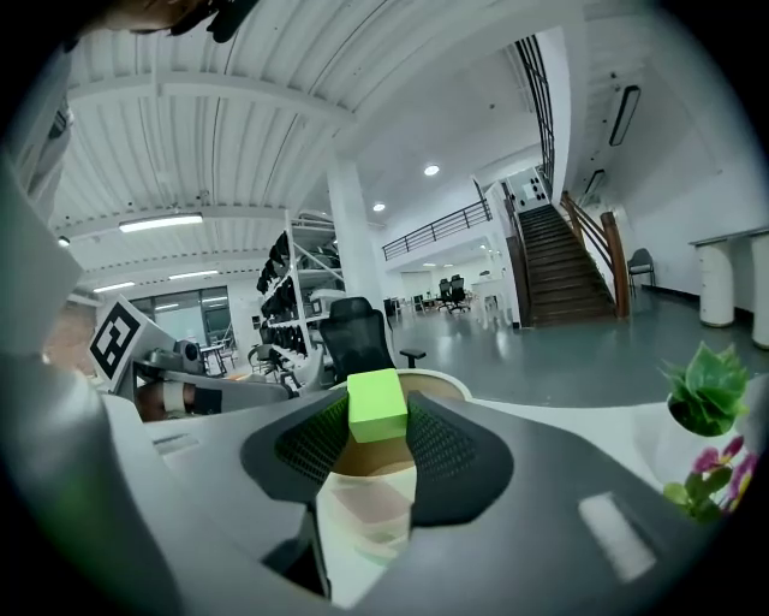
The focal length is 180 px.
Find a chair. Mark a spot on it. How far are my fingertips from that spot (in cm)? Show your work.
Where the fingertips would meet: pixel (370, 388), depth ≈ 10.7 cm
Chair: pixel (357, 335), depth ≈ 137.4 cm
Forward = object depth - fingertip depth = 137.4 - 10.7 = 126.7 cm
Right of the fingertips ≈ -17.9 cm
Down from the fingertips ≈ 19.1 cm
Straight-line distance = √(forward² + right² + down²) = √(126.7² + (-17.9)² + 19.1²) = 129.4 cm
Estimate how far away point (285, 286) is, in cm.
145.0
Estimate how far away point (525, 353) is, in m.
1.52
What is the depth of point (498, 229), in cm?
219.9
